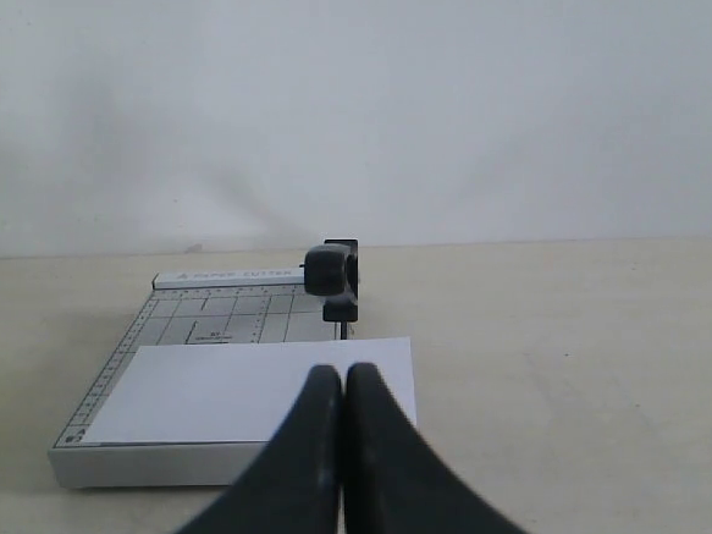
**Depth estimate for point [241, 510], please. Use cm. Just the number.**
7.0

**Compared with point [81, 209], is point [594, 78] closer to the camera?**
Yes.

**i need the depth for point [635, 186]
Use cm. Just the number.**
65.2

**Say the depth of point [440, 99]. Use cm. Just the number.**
61.6

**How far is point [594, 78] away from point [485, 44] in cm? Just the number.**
11.4

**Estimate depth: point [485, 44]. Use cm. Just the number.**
58.9

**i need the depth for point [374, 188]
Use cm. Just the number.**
66.6

